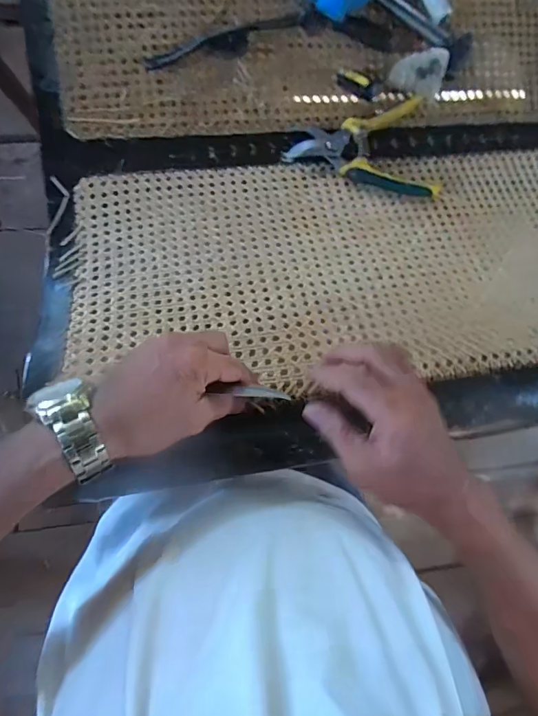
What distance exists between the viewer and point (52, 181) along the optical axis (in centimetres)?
48.4

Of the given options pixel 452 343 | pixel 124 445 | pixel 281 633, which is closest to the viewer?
pixel 281 633

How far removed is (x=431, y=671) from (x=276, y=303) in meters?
0.319

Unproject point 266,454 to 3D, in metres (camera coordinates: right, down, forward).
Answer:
(-0.002, 0.091, 0.398)

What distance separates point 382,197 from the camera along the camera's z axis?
51.4 centimetres

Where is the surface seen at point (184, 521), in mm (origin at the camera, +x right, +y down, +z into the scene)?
(-71, 137, 352)

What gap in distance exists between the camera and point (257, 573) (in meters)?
0.263

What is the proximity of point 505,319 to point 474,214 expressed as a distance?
0.514 ft

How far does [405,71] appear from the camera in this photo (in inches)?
20.72

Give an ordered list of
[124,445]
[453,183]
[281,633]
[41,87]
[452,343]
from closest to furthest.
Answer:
[281,633] < [124,445] < [452,343] < [41,87] < [453,183]

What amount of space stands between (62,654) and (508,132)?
29.48 inches

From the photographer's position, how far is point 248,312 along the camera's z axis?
16.96 inches

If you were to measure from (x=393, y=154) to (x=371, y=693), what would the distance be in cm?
55.9

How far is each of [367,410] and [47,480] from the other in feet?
0.734

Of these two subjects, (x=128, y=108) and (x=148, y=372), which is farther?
(x=128, y=108)

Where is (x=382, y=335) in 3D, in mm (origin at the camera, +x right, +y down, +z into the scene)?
(116, -23, 429)

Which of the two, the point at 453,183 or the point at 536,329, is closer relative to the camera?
the point at 536,329

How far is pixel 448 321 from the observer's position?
442mm

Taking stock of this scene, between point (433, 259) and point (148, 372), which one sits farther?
point (433, 259)

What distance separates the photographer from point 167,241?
472mm

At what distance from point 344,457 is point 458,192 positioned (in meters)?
0.397

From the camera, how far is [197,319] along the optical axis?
42.3cm

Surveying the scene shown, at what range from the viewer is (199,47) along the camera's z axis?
502 mm
